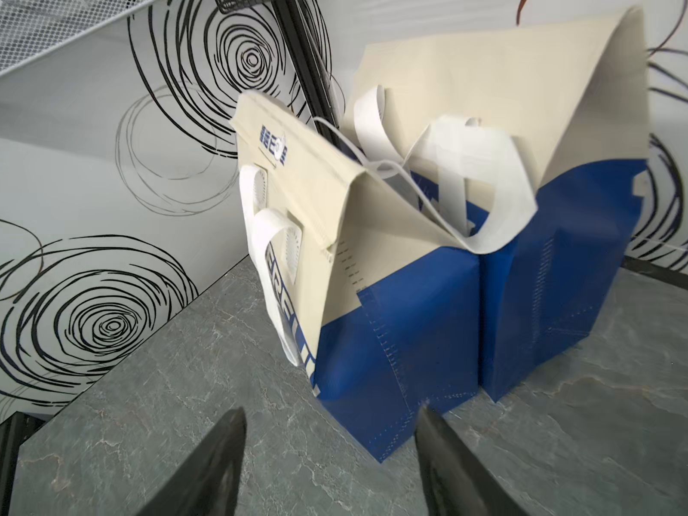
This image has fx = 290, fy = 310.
### what's the real distance pixel (248,373) to pixel (533,148)
Answer in centimetres. Round it.
37

### Tell me which of pixel (533,148) and pixel (112,427) sits nearer to the lens.
pixel (533,148)

### Which one is deeper in the image, pixel (199,172) or pixel (454,78)?
pixel (199,172)

### Compare the depth of pixel (160,184) and pixel (248,373); which is closer to the camera?
pixel (248,373)

### What's the depth to pixel (19,351) in centimetres? Round it.
43

